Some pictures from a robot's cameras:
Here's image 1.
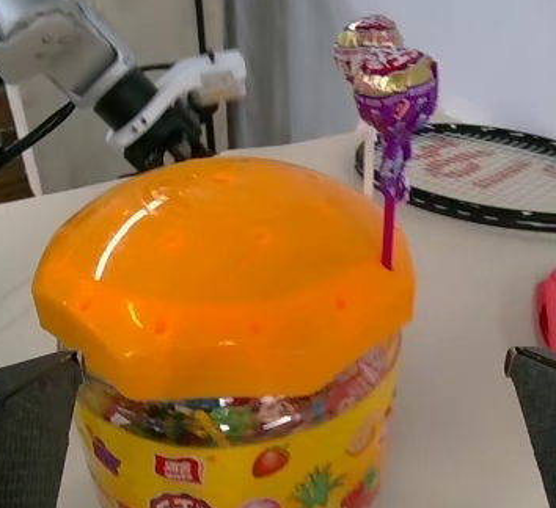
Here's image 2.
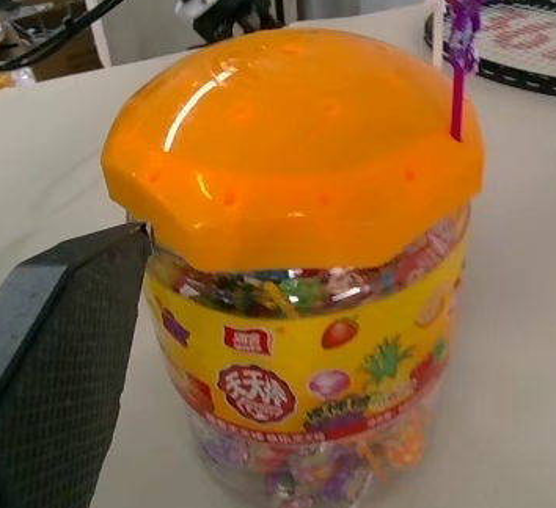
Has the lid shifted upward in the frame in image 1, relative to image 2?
no

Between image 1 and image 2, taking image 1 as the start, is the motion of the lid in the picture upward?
yes

